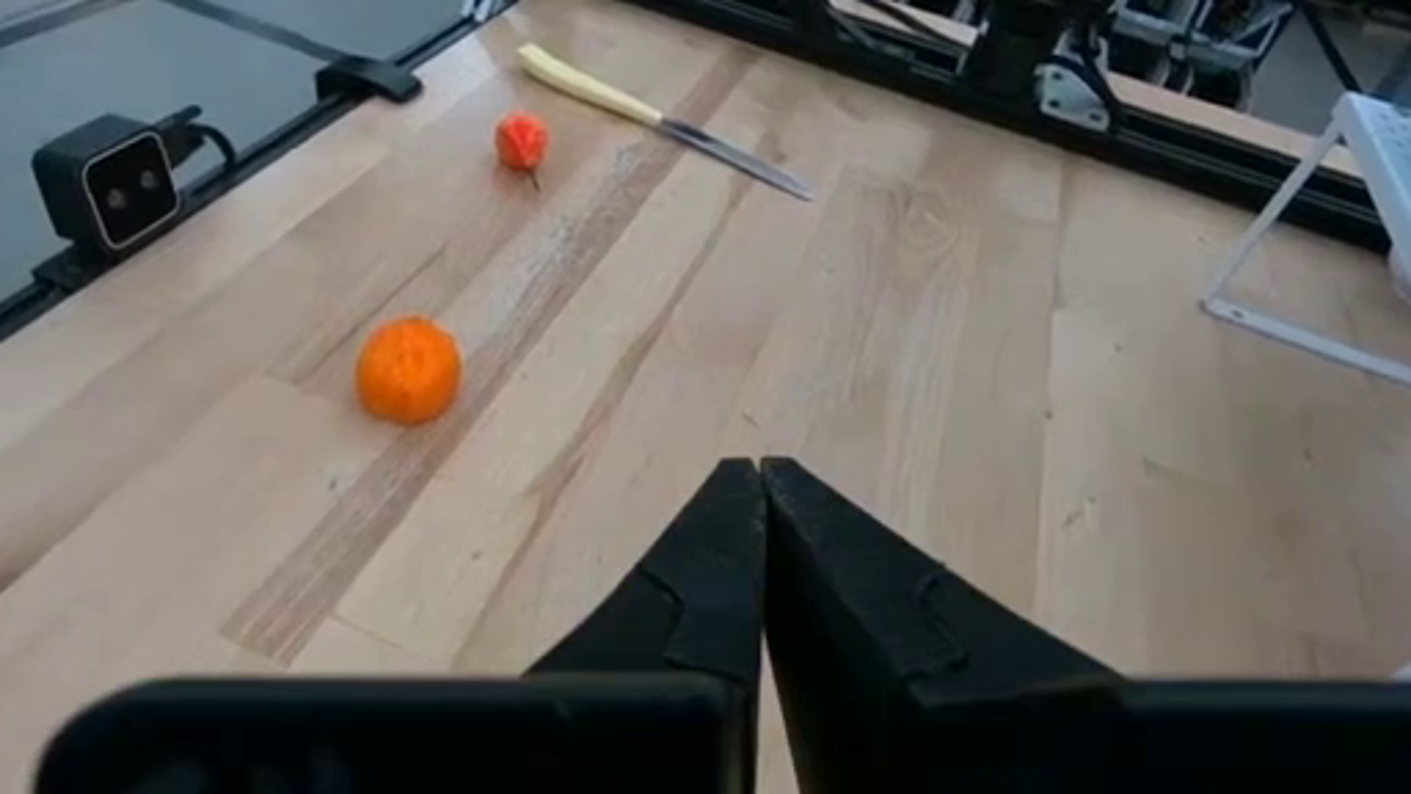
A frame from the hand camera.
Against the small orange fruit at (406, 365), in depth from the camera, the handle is farther.
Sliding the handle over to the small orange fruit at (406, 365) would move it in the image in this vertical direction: down.
